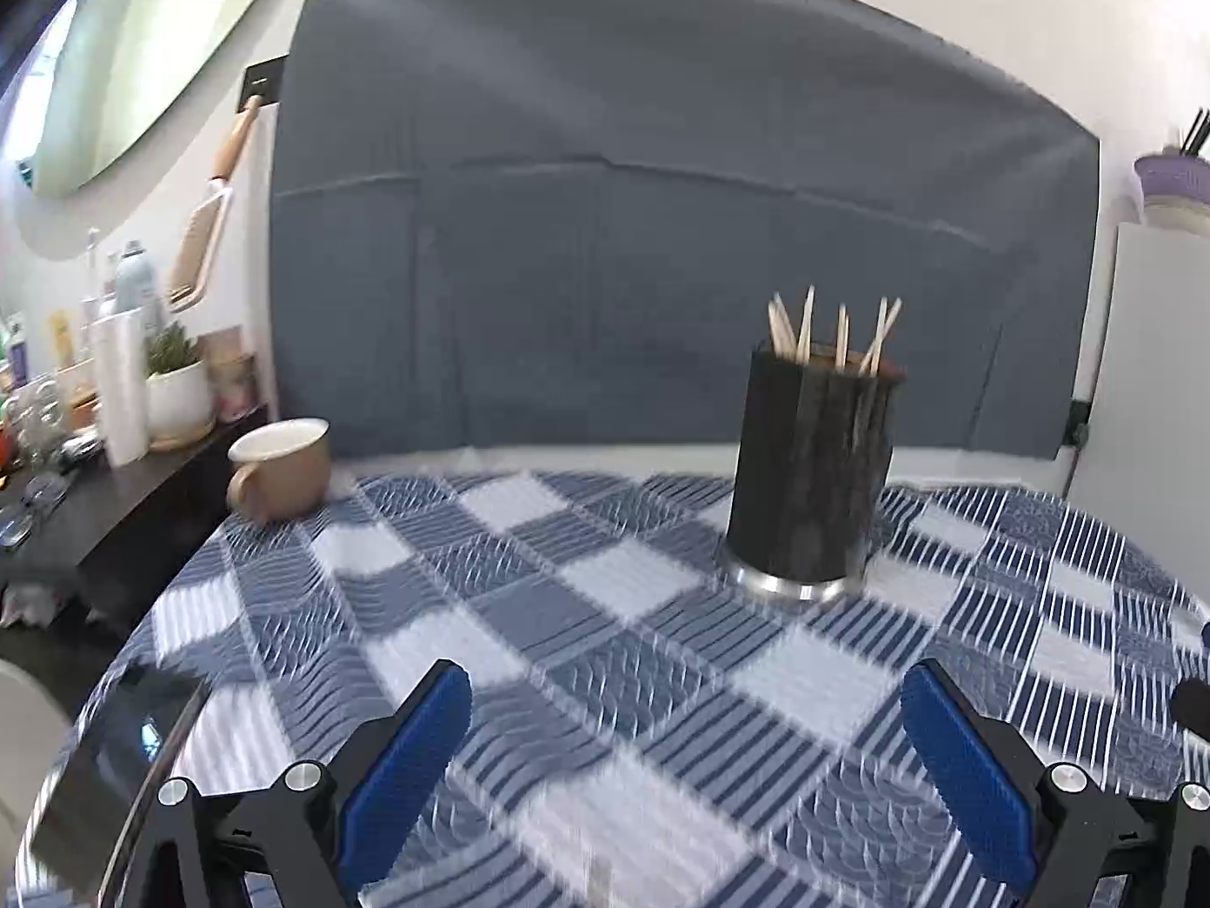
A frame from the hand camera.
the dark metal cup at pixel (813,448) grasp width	4 inches
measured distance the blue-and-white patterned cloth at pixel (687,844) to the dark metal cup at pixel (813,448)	9 inches
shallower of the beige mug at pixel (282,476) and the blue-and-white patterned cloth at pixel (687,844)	the blue-and-white patterned cloth
